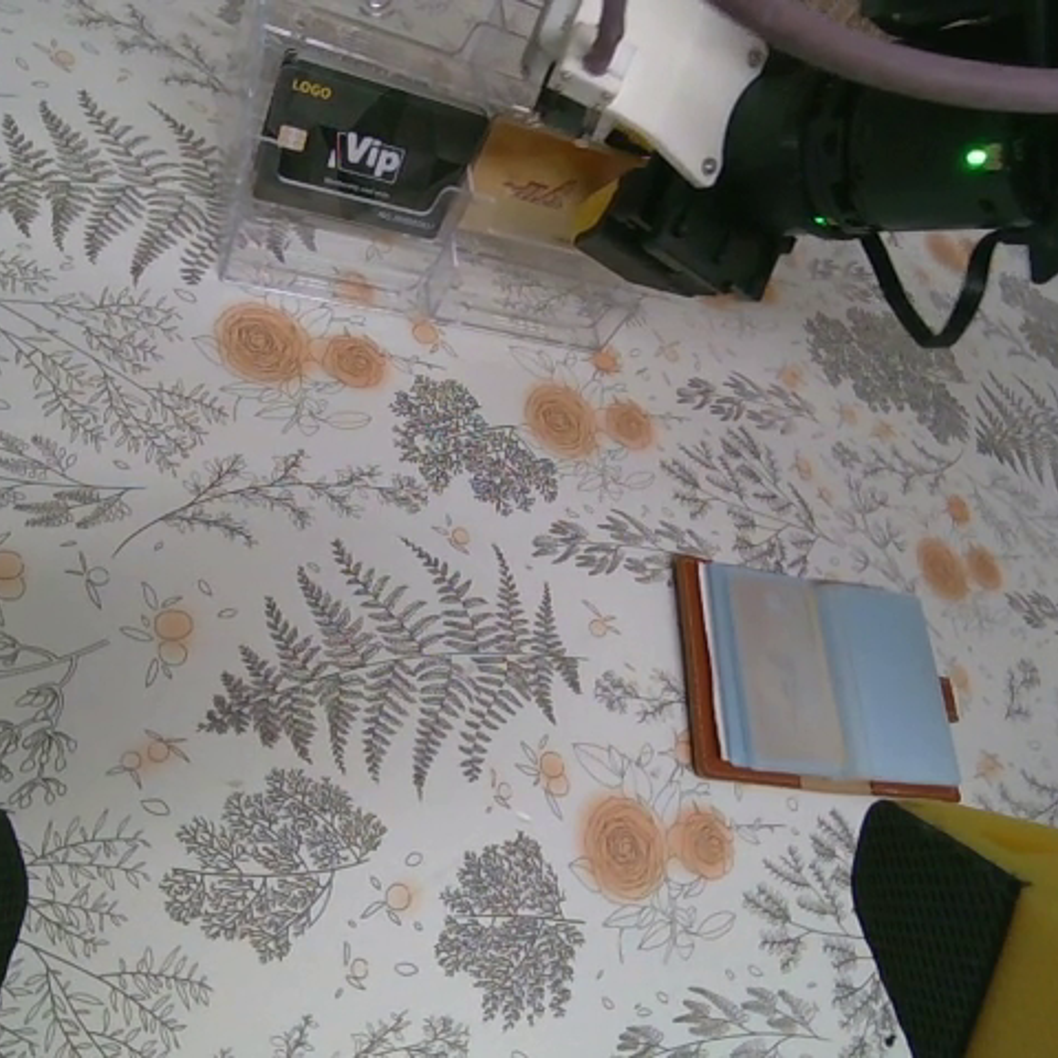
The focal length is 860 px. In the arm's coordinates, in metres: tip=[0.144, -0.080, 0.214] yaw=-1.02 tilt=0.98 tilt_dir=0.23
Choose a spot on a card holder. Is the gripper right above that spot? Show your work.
Card holder: at (821, 702)
Going straight down, the gripper lands at: (146, 913)
Error right in the image ≈ 0.290 m
Error up in the image ≈ 0.092 m
Image right, in the arm's axes = (cos(yaw), sin(yaw)) = (cos(-1.02), sin(-1.02)) = (0.523, -0.852)
Image up, in the arm's axes = (-sin(yaw), cos(yaw)) = (0.852, 0.523)
Move = error right × image right + error up × image up = 0.290 × (0.523, -0.852) + 0.092 × (0.852, 0.523) = (0.230, -0.199) m
Target = tip + move = (0.144, -0.080) + (0.230, -0.199) = (0.374, -0.279) m
Length of the move = √(0.230² + (-0.199)²) = 0.304 m
Lined up (within 0.02 m)? 0.304 ≥ 0.02, so no
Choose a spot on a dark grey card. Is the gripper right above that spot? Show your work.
Dark grey card: at (347, 146)
Going straight down, the gripper lands at: (146, 913)
Error right in the image ≈ 0.034 m
Error up in the image ≈ 0.285 m
Image right, in the arm's axes = (cos(yaw), sin(yaw)) = (cos(-1.02), sin(-1.02)) = (0.523, -0.852)
Image up, in the arm's axes = (-sin(yaw), cos(yaw)) = (0.852, 0.523)
Move = error right × image right + error up × image up = 0.034 × (0.523, -0.852) + 0.285 × (0.852, 0.523) = (0.261, 0.120) m
Target = tip + move = (0.144, -0.080) + (0.261, 0.120) = (0.405, 0.040) m
Length of the move = √(0.261² + 0.120²) = 0.287 m
Lined up (within 0.02 m)? 0.287 ≥ 0.02, so no
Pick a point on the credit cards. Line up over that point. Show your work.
Credit cards: at (391, 157)
Going straight down, the gripper lands at: (146, 913)
Error right in the image ≈ 0.053 m
Error up in the image ≈ 0.287 m
Image right, in the arm's axes = (cos(yaw), sin(yaw)) = (cos(-1.02), sin(-1.02)) = (0.523, -0.852)
Image up, in the arm's axes = (-sin(yaw), cos(yaw)) = (0.852, 0.523)
Move = error right × image right + error up × image up = 0.053 × (0.523, -0.852) + 0.287 × (0.852, 0.523) = (0.272, 0.105) m
Target = tip + move = (0.144, -0.080) + (0.272, 0.105) = (0.416, 0.025) m
Length of the move = √(0.272² + 0.105²) = 0.292 m
Already lined up (within 0.02 m)? 0.292 ≥ 0.02, so no
